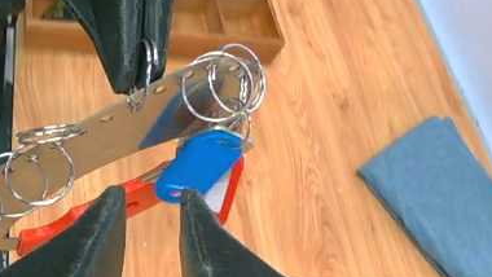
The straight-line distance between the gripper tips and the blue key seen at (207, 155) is 3.4 centimetres.
